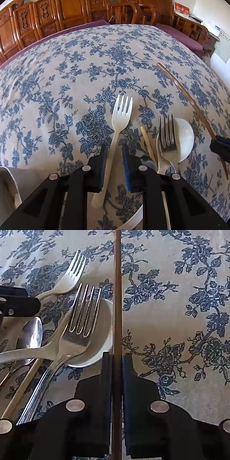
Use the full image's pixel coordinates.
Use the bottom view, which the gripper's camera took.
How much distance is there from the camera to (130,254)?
0.790 feet

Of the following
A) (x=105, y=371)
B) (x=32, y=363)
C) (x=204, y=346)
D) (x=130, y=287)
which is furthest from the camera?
(x=130, y=287)

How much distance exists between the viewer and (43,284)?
0.241 m

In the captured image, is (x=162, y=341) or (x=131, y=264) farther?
(x=131, y=264)

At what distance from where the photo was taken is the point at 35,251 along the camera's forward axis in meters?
0.283

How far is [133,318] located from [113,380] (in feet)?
0.319

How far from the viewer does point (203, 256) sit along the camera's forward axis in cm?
22.0

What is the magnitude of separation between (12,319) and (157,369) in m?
0.151

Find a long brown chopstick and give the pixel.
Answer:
(116, 274)

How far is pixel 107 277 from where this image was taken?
22.8cm

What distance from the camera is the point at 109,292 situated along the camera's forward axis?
21.6 centimetres

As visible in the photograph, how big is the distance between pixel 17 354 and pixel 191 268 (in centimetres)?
18.0

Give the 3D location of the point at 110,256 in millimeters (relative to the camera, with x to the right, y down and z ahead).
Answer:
(-5, -98, 245)

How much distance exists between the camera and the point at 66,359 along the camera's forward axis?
17.6cm

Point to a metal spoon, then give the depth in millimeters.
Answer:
(31, 332), 192 millimeters

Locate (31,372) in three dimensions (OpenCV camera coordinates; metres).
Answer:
(-0.069, 0.025, 0.183)

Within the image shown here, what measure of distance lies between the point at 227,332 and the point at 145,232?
0.535 ft

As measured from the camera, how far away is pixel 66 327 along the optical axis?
7.34 inches

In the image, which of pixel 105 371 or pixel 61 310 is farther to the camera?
pixel 61 310
